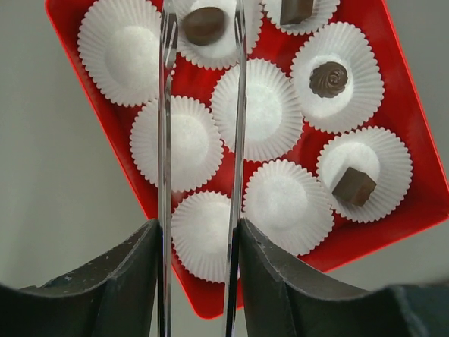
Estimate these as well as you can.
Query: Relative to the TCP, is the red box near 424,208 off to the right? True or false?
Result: True
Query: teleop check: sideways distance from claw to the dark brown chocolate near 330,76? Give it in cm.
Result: Right 10.1 centimetres
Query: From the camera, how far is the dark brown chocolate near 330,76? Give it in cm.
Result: Approximately 23.1 centimetres
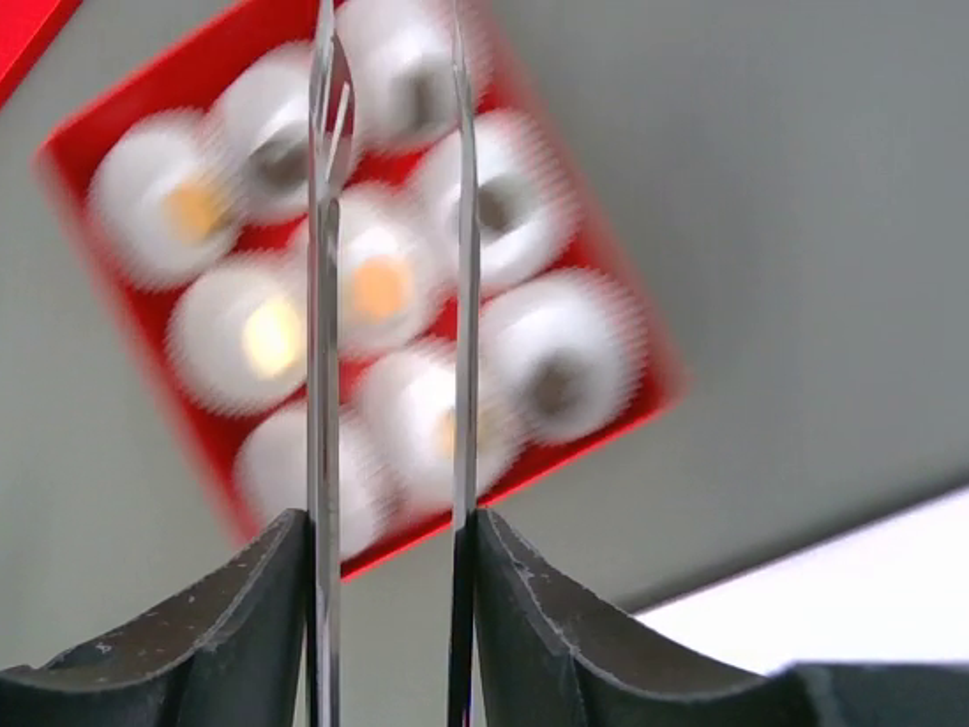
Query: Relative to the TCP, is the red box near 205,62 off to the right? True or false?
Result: False
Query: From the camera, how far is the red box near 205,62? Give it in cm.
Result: Approximately 32.1 centimetres
